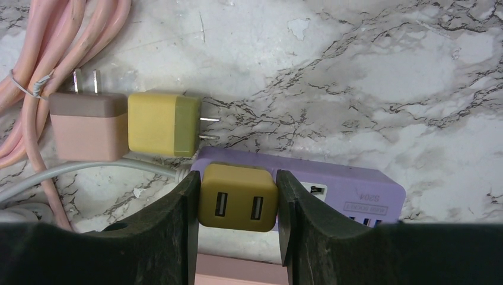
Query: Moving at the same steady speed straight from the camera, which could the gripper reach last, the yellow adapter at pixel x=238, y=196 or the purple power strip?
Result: The purple power strip.
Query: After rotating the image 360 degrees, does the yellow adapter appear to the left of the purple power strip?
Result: Yes.
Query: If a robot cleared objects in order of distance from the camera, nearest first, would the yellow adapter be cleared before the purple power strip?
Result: Yes.
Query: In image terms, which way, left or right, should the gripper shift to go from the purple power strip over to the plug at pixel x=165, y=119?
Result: Left.
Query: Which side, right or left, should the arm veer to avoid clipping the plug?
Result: Right.
